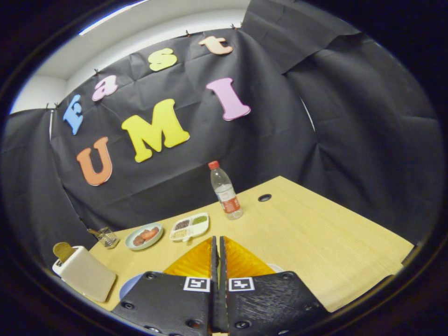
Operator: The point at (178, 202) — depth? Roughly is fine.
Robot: 82 cm
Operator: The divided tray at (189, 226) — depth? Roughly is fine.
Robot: 52 cm
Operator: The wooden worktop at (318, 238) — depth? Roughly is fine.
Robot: 26 cm
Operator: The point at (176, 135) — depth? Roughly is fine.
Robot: 79 cm
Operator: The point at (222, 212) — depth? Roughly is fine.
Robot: 59 cm
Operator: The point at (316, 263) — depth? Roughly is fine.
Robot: 19 cm
